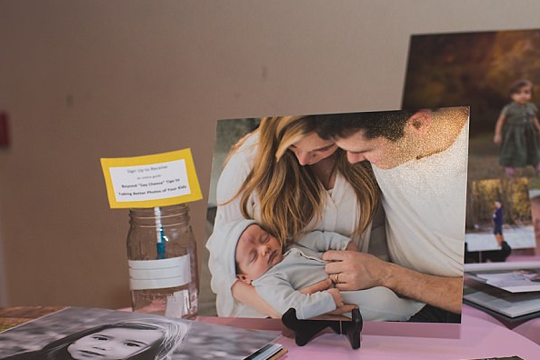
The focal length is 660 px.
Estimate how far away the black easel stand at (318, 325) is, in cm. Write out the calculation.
Edges: (281, 322), (362, 322)
Actual size: about 12.8 cm
Size in pixels = 362 - 281 = 81 px
Distance from the camera = focal length * actual size / size in pixels = 660 * 12.8 / 81 = 104.3 cm
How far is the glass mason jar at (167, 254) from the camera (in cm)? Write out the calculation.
Edges: (164, 206), (170, 316)
Actual size: about 19.4 cm
Size in pixels = sqrt((170 - 164)^2 + (316 - 206)^2) = 110 px
Distance from the camera = focal length * actual size / size in pixels = 660 * 19.4 / 110 = 116.4 cm
